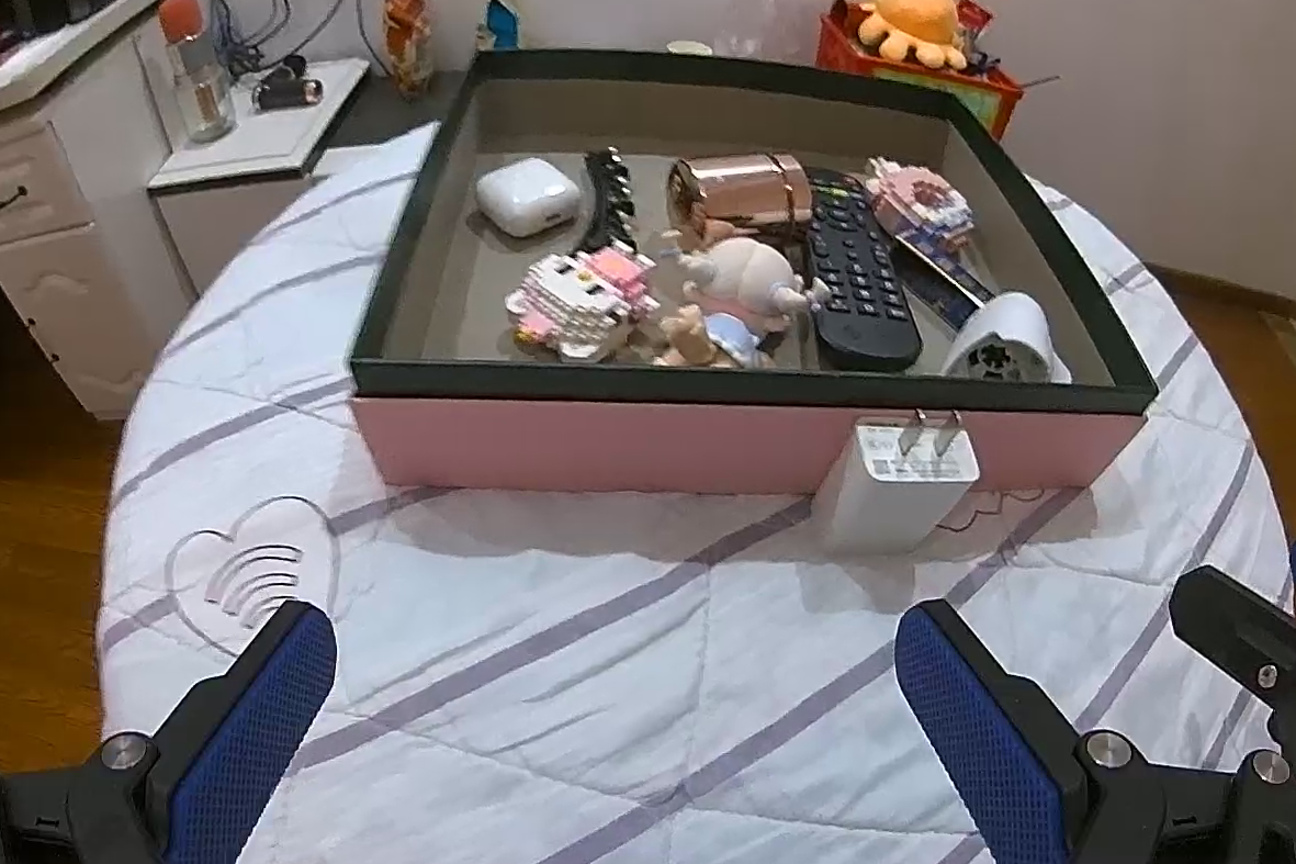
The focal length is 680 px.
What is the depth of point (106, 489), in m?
1.014
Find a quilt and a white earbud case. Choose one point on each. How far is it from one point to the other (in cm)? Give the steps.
Quilt: at (626, 676), depth ≈ 18.5 cm
White earbud case: at (527, 194), depth ≈ 29.3 cm
Gap across the image ≈ 17.9 cm
Depth gap = 29.3 - 18.5 = 10.8 cm
Distance = √(gap across the image² + depth gap²) = √(17.9² + 10.8²) = 20.9 cm
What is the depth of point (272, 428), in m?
0.233
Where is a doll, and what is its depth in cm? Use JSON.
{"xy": [735, 287], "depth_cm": 23.8}
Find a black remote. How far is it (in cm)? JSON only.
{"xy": [857, 269], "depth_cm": 27.2}
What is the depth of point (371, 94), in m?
1.059
